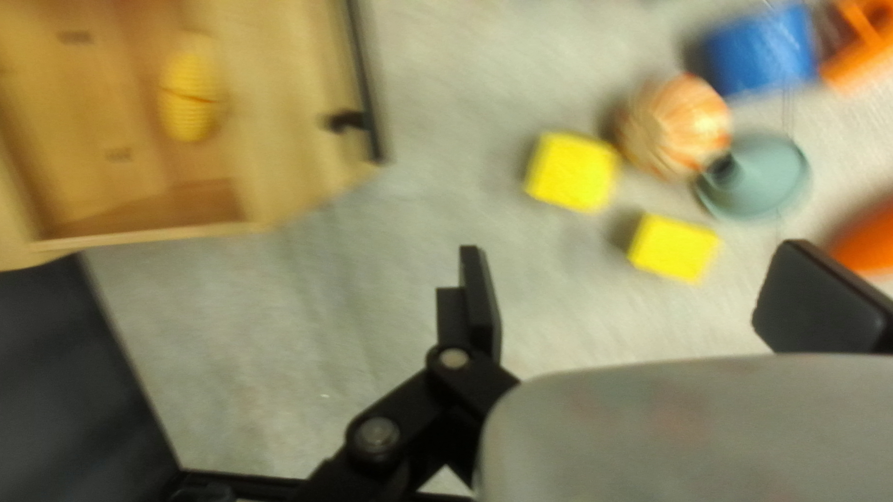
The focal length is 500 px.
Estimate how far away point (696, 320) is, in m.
0.33
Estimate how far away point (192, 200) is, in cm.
32.5
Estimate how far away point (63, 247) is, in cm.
28.0
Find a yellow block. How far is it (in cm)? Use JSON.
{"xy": [572, 175], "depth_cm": 29.5}
